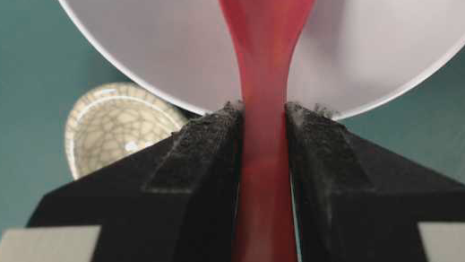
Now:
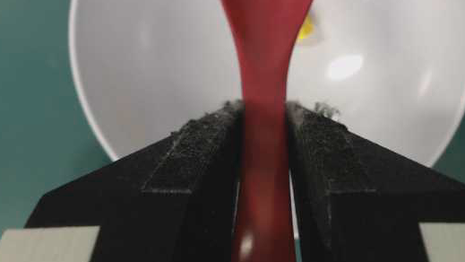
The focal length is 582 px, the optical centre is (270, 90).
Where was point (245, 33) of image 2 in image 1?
moved
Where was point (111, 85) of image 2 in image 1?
out of view
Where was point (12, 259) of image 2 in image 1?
on the gripper
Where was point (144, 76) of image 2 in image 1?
out of view
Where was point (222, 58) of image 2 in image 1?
out of view
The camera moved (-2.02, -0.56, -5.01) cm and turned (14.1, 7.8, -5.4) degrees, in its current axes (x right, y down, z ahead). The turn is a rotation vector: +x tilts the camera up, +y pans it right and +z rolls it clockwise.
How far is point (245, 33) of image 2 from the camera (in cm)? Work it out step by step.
Match in image 1: it moved, so can't triangulate
Depth by eye: about 17.6 cm
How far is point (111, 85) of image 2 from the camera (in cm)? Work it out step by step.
Match in image 1: out of view, so can't triangulate
Depth by eye: about 23.7 cm
